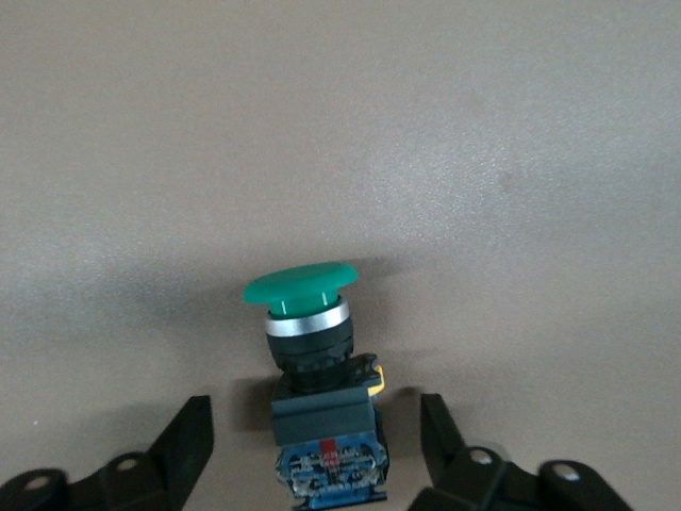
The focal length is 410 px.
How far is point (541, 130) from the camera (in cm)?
15.3
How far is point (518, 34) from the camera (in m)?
0.152
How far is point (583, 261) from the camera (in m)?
0.155
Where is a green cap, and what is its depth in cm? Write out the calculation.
Pixel: (299, 292)
Endpoints: (245, 301), (349, 283)
Span in pixels = sqrt((349 - 245)^2 + (301 - 283)^2) = 106 px
Real span: about 3.4 cm
Distance = focal length * real span / span in pixels = 410 * 3.4 / 106 = 13.2 cm
